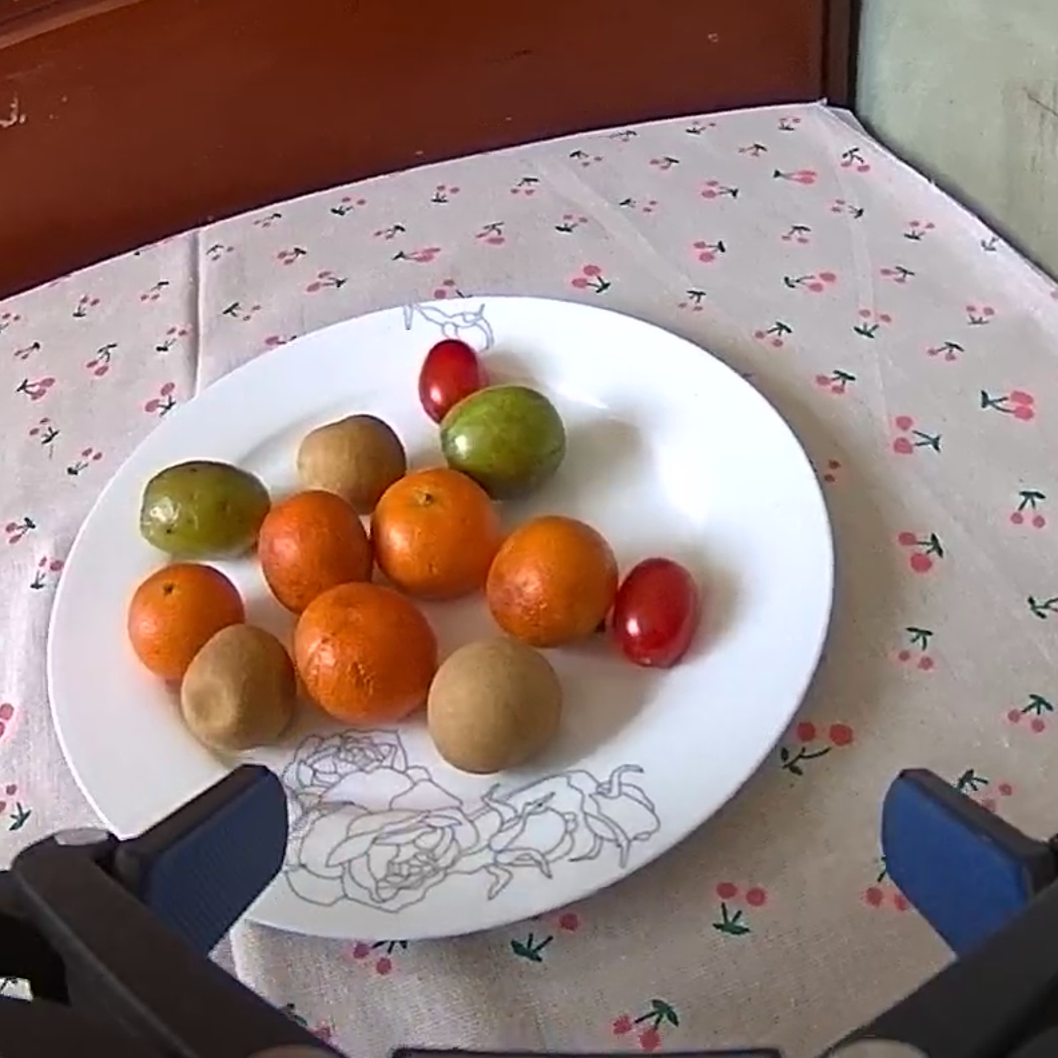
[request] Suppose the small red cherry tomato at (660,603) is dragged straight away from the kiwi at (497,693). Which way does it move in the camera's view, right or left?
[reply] right
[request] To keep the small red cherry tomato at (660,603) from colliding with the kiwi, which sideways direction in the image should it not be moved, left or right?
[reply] left
